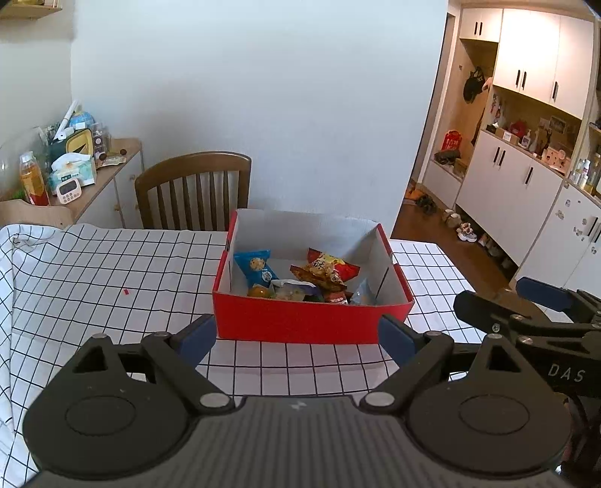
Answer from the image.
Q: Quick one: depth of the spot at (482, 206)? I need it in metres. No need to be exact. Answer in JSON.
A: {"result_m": 2.11}
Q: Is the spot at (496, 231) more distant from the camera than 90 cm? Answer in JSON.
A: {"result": true}
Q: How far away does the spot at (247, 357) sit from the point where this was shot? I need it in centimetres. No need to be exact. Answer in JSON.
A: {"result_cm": 39}
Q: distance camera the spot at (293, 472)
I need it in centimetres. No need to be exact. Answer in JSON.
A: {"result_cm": 4}
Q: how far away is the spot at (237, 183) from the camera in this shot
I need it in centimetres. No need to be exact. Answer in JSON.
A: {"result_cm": 109}
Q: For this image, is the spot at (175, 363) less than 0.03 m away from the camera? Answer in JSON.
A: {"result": false}
